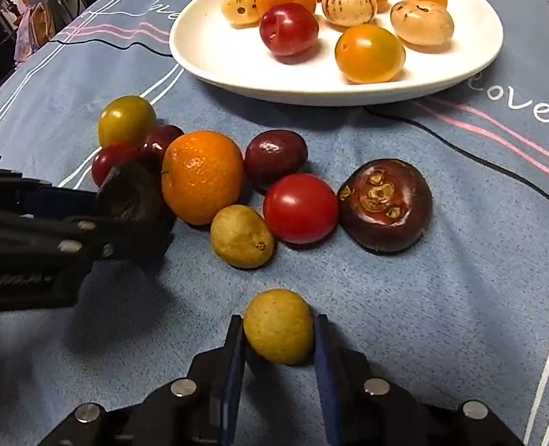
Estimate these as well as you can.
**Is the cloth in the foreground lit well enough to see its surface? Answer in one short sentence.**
Yes, the light is bright enough to see the cloth's surface clearly.

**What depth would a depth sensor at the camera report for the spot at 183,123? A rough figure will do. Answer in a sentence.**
Relative to the camera, the spot at 183,123 sits at a depth of 21 centimeters.

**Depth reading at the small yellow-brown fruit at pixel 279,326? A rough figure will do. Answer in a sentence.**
The camera is separated from the small yellow-brown fruit at pixel 279,326 by 10 centimeters.

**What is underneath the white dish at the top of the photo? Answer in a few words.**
A blue-grey cloth.

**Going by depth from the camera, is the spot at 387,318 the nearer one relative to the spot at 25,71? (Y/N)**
Y

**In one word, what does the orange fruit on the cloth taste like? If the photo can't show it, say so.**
Unknown

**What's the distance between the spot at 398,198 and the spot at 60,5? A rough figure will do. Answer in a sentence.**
The actual distance between the spot at 398,198 and the spot at 60,5 is close to 216 centimeters.

